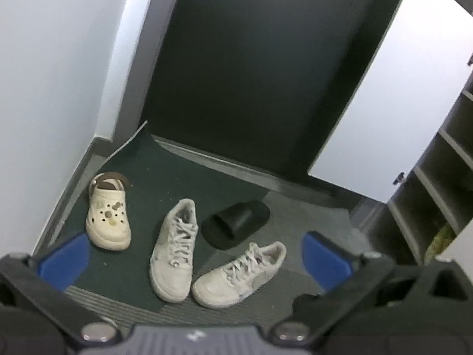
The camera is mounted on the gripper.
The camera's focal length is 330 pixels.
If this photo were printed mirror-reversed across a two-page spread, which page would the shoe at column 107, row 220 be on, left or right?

Right

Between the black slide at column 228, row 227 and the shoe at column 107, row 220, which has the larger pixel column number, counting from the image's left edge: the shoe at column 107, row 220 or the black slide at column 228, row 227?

The black slide

